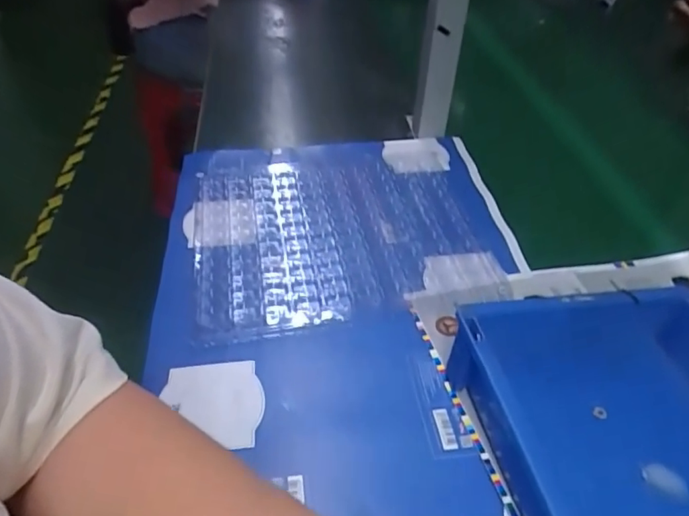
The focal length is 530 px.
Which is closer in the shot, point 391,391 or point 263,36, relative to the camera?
point 391,391

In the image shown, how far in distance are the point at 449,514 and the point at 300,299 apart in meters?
0.220

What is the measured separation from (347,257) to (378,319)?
0.266 ft

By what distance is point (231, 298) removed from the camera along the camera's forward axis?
489mm

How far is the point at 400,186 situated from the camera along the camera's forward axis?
643mm

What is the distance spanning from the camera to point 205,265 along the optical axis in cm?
52.6

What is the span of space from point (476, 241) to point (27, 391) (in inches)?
17.51

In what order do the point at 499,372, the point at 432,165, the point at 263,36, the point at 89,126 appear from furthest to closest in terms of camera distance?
the point at 89,126 → the point at 263,36 → the point at 432,165 → the point at 499,372

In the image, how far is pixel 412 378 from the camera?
442mm

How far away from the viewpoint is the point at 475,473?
0.383 meters

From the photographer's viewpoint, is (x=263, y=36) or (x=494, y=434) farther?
(x=263, y=36)

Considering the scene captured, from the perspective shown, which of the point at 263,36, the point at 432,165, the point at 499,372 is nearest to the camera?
the point at 499,372

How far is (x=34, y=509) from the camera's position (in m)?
0.267

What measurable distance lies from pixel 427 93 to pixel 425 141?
0.227 ft

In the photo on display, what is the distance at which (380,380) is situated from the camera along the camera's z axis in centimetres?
43.6

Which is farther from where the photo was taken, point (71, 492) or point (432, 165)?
point (432, 165)

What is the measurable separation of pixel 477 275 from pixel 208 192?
320 mm

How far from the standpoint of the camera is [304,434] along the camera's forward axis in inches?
16.07

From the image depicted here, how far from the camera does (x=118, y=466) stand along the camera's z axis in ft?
0.893

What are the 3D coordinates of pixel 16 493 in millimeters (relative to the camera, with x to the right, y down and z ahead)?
(-167, 120, 269)

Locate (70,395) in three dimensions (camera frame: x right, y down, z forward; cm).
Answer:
(-14.9, 7.5, 28.6)

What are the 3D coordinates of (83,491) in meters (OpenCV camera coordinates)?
(-0.132, 0.118, 0.267)
